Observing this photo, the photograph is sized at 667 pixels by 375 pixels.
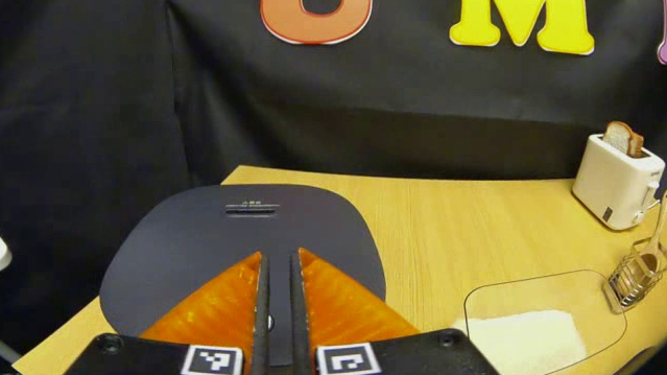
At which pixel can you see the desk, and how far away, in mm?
(466, 229), 565 mm

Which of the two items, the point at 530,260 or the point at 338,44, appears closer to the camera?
the point at 530,260

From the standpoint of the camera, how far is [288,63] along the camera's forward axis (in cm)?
68.0

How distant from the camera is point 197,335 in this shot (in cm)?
9.0

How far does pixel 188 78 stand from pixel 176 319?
33.06 inches

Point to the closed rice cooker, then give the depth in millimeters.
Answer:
[205,238], 247 millimeters

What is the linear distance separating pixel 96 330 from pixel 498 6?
34.74 inches

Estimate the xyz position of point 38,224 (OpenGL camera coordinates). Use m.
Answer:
(-0.753, -0.171, -0.614)

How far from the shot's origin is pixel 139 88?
0.718 m

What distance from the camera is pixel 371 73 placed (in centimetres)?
65.1

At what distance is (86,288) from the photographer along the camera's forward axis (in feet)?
2.574

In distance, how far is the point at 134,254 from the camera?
0.217 meters

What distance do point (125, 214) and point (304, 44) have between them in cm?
73.2

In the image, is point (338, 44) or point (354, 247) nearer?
point (354, 247)

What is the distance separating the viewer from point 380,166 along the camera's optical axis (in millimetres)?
783

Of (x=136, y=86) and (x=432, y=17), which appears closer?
(x=432, y=17)

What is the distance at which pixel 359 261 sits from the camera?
0.237 meters

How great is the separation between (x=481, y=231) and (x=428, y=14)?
48.3 centimetres

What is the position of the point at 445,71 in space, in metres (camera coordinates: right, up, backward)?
(0.236, 0.253, -0.610)
